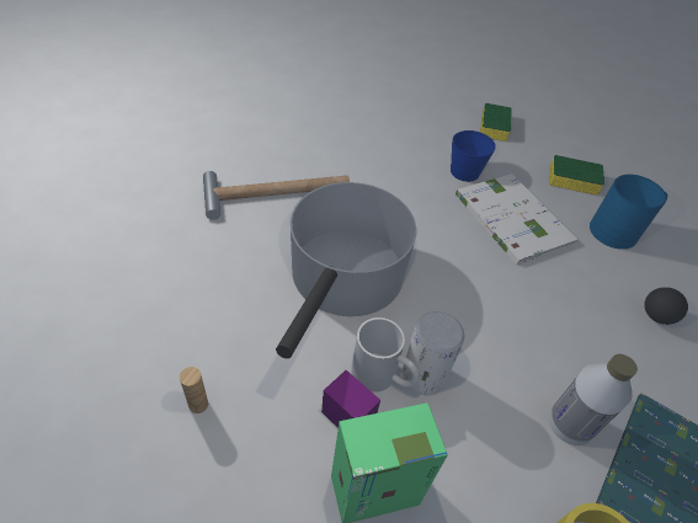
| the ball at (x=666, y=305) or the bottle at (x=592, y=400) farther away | The ball. |
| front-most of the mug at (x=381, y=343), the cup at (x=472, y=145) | The mug. |
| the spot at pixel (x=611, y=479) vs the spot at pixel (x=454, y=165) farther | The spot at pixel (x=454, y=165). |
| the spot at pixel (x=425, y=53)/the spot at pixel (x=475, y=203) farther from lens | The spot at pixel (x=425, y=53). |
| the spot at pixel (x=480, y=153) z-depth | 44 inches. |
